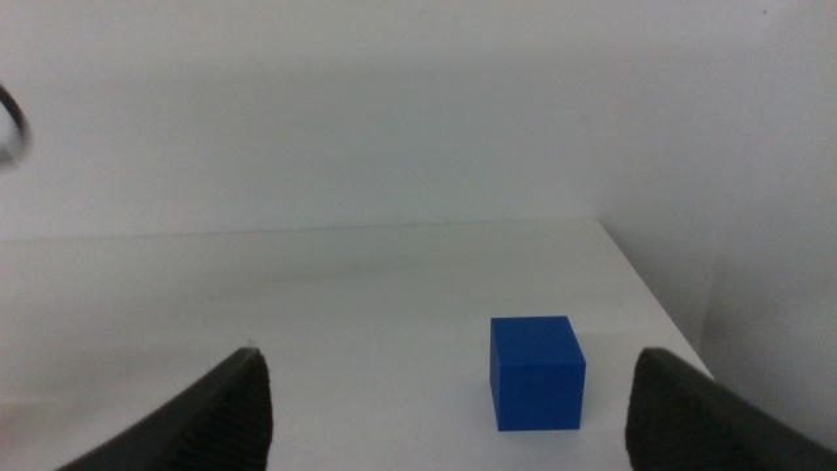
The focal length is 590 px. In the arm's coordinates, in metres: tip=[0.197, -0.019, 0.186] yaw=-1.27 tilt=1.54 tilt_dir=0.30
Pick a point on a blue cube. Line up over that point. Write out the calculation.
Blue cube: at (536, 373)
Going straight down, the gripper lands: below the image
Gap right in the image: about 0.058 m
Gap up in the image: about 0.190 m
Image right, in the arm's axes = (cos(yaw), sin(yaw)) = (cos(-1.27), sin(-1.27)) = (0.296, -0.955)
Image up, in the arm's axes = (-sin(yaw), cos(yaw)) = (0.955, 0.296)
Move = gap right * image right + gap up * image up = 0.058 * (0.296, -0.955) + 0.190 * (0.955, 0.296) = (0.199, 0.001) m
Target = tip + move = (0.197, -0.019) + (0.199, 0.001) = (0.396, -0.018) m
Length of the move = sqrt(0.199^2 + 0.001^2) = 0.199 m
Lined up before the move (within 0.02 m)? 0.199 >= 0.02, so no
